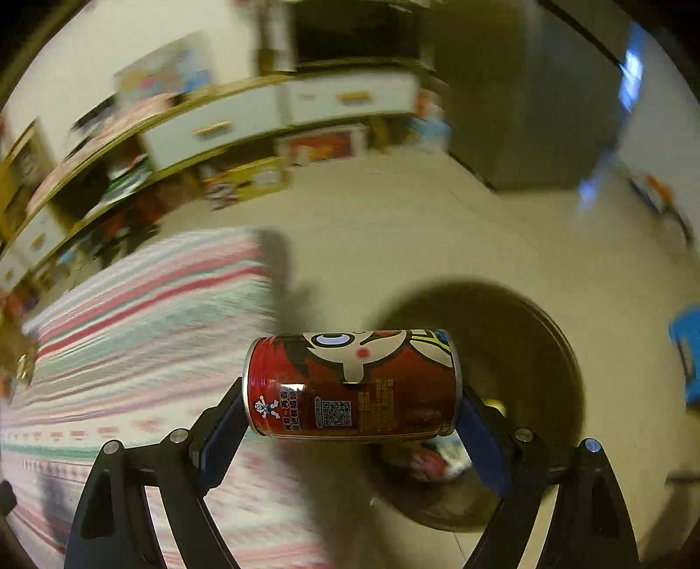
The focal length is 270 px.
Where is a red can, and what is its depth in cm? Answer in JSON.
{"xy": [390, 384], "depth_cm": 9.2}
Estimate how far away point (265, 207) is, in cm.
80.8
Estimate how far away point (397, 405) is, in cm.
9.1
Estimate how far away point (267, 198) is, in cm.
83.5
